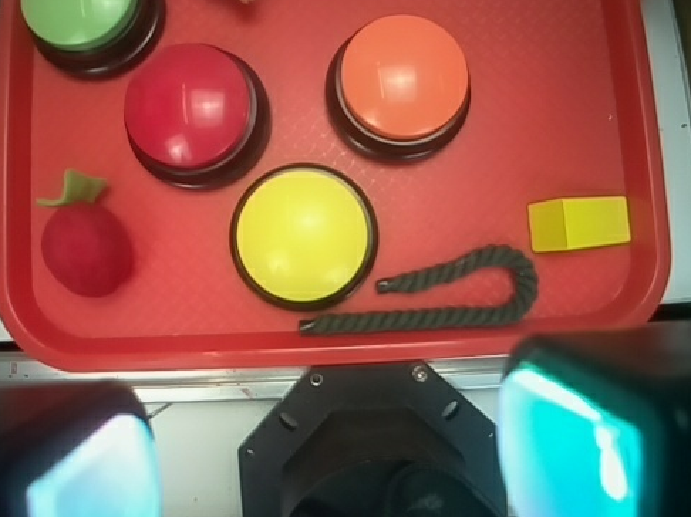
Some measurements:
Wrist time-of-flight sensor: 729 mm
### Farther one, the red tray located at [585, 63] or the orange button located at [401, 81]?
The red tray

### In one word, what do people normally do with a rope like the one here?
Tying

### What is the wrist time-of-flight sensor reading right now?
It reads 729 mm.

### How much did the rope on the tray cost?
The photo doesn't show what the rope cost, so I can't tell.

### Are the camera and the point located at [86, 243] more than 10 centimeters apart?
Yes

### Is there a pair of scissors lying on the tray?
No, I don't see any scissors on the tray.

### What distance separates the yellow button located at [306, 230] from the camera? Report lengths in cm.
25.4 centimeters

